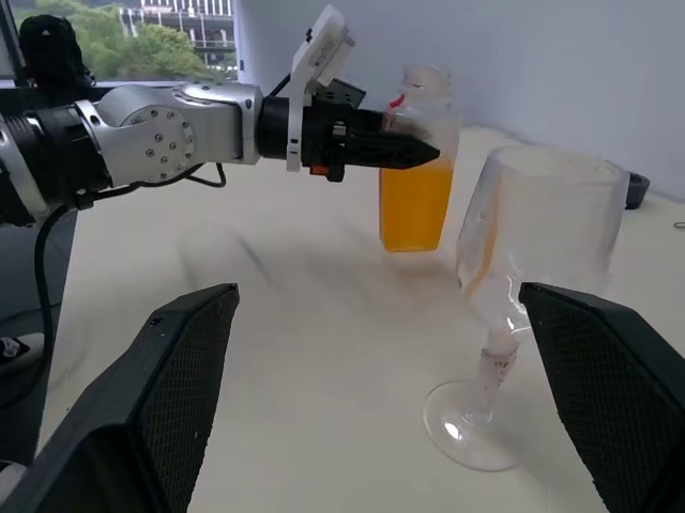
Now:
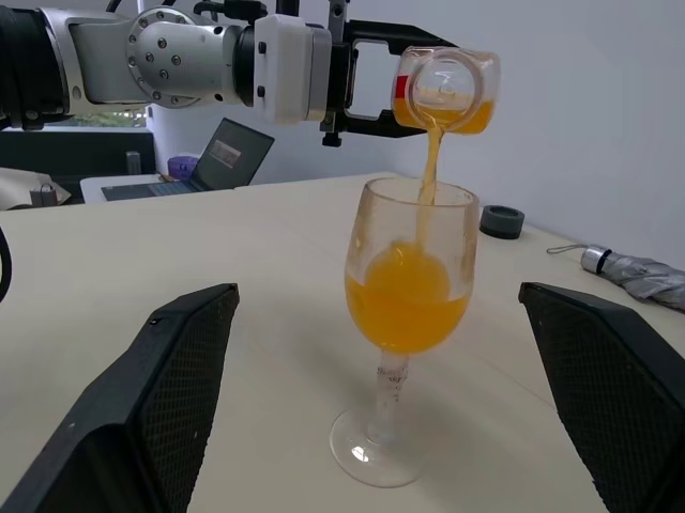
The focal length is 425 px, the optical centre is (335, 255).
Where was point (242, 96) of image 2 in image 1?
moved
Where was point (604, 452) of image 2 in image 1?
on the gripper
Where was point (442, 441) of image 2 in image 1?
[544, 430]
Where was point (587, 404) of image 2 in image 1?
on the gripper
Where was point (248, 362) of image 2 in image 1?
[343, 325]
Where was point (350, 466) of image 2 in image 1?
[445, 443]
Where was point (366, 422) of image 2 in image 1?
[462, 400]
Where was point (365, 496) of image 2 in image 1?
[460, 476]
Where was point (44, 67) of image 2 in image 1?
moved
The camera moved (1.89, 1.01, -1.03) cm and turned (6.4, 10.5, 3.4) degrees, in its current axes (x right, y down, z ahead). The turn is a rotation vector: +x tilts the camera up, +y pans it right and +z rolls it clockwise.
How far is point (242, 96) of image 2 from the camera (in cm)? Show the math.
Same point in image 1: it moved, so can't triangulate
Estimated depth ≈ 28.1 cm
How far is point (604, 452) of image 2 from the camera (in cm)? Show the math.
Same point in image 1: it moves with the camera, so can't triangulate
Estimated depth ≈ 7.1 cm
